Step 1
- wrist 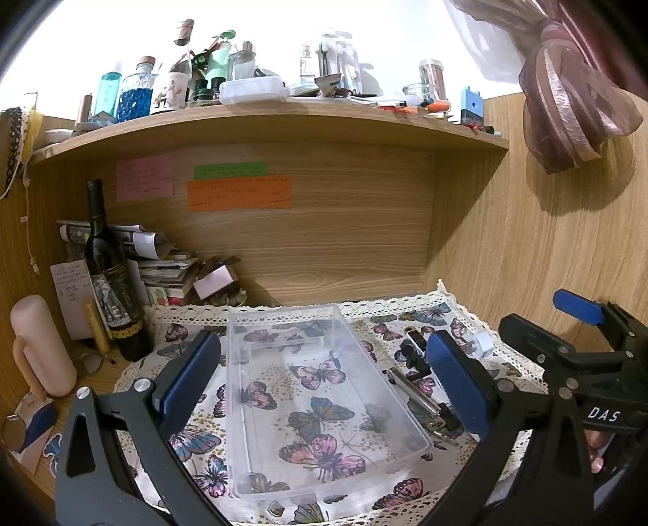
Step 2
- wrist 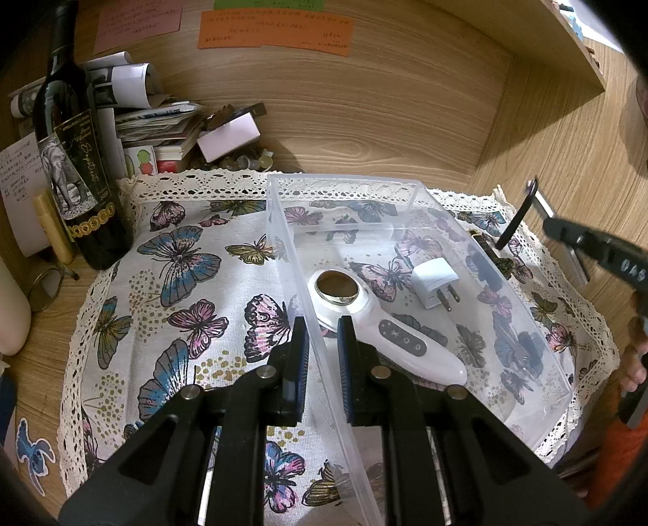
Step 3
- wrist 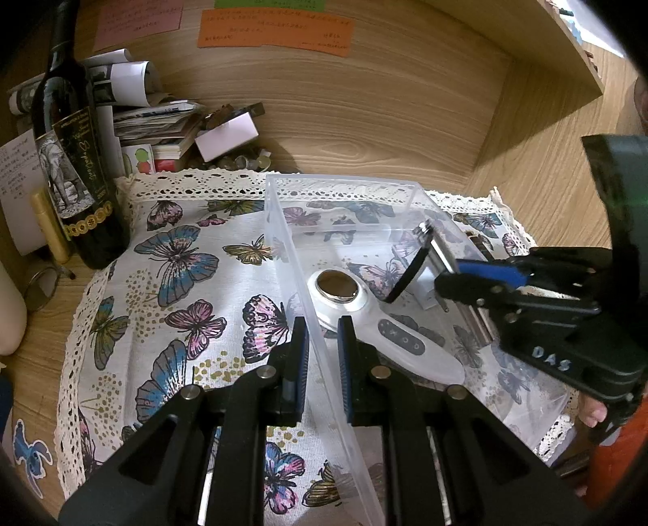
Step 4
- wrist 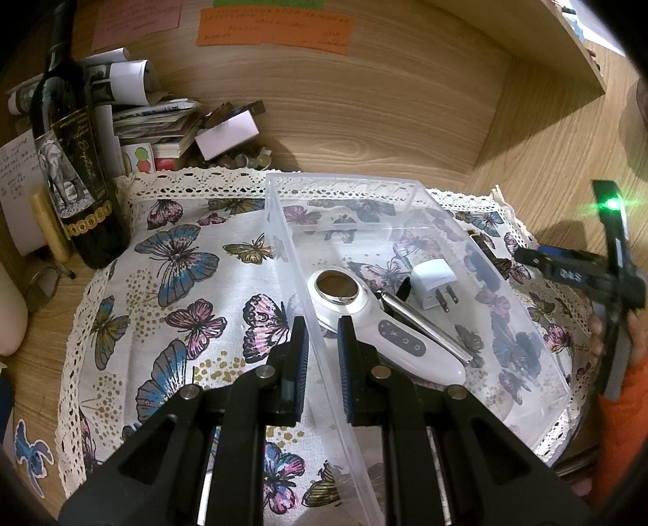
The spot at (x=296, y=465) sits 114 mm from the camera.
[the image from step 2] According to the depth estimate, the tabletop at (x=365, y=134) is 357 mm from the camera.
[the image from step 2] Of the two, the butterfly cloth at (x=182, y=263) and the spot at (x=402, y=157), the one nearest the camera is the butterfly cloth at (x=182, y=263).
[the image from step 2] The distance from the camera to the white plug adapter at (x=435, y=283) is 198 mm.
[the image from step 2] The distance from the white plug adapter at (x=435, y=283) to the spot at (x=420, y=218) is 82 mm.
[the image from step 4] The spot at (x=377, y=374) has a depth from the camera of 76 mm.
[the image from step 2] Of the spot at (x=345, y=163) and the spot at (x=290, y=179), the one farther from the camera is the spot at (x=345, y=163).
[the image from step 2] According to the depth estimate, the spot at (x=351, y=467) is 73 mm from the camera.
